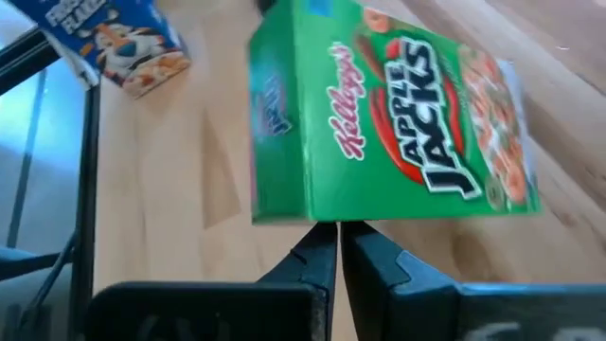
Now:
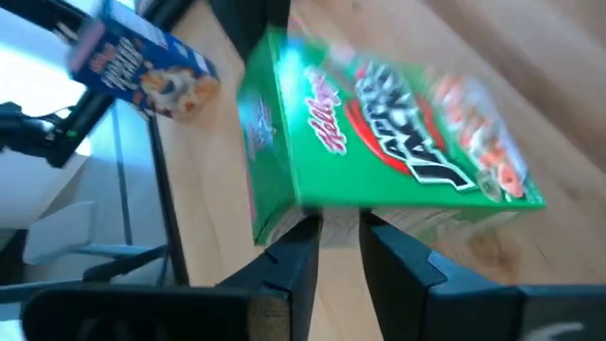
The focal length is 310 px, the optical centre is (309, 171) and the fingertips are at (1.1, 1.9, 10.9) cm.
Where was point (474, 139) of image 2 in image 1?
[492, 137]
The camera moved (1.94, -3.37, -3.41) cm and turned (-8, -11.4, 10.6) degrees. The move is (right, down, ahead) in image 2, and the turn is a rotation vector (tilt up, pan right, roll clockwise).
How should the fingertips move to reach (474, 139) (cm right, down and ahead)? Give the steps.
In image 1: (492, 137)
Lens distortion: small
Corrected for the turn = (492, 137) rotated by (8, 11.4, -10.6) degrees = (580, 37)
Parallax in x = 580 − 474 = 106 px
Pixels from centre = 580 − 309 = 271 px
Depth = (focal length × move right − pixels from centre × move ahead) / parallax = (310 × 1.94 − 271 × (-3.41)) / 106 = (601.4 − (-924.11)) / 106 = 1525.51 / 106 = 14.4 cm
Right of the camera = (x − centre x) × depth / focal length = (474 − 309) × 14.4 / 310 = 7.7 cm
Down from the camera = (y − centre y) × depth / focal length = (139 − 171) × 14.4 / 310 = -1.5 cm
From the fingertips = (right, down, depth) − fingertips = (7.7, -1.5, 14.4) − (1.1, 1.9, 10.9) = (6.6, -3.4, 3.5) cm
Would closing now pinch that exact spot? no
